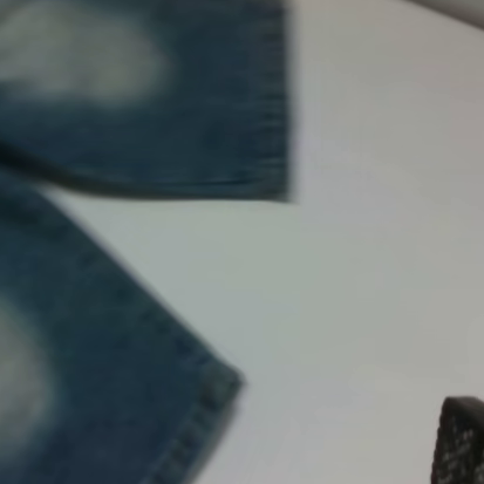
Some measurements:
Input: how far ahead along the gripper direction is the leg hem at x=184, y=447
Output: 22.3 cm ahead.
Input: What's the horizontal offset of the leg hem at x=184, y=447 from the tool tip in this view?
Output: 2.1 cm to the right or so.
